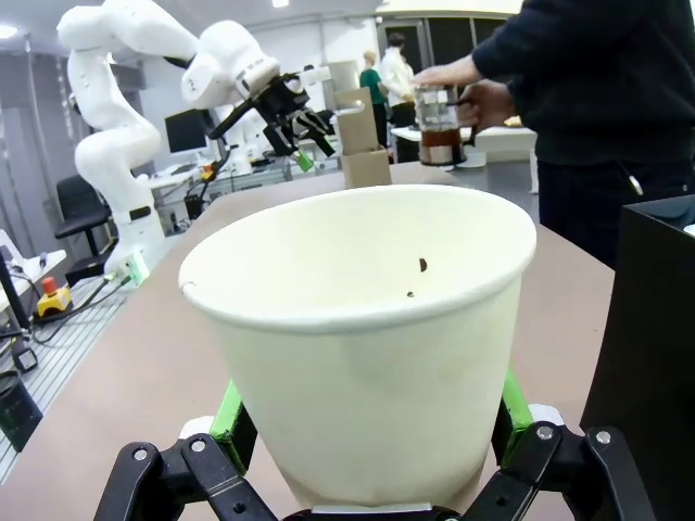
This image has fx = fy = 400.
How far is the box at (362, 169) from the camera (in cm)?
81.8
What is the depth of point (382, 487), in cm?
8.5
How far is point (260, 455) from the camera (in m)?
0.234
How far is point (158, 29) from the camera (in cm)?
65.3
